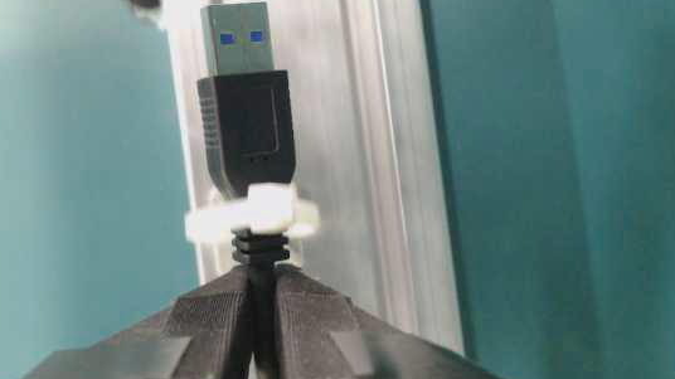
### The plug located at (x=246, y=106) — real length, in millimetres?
around 34 mm

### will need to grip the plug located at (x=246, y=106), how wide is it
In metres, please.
Around 0.017 m, I'd say.

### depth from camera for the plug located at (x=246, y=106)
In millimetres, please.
It's about 154 mm away.

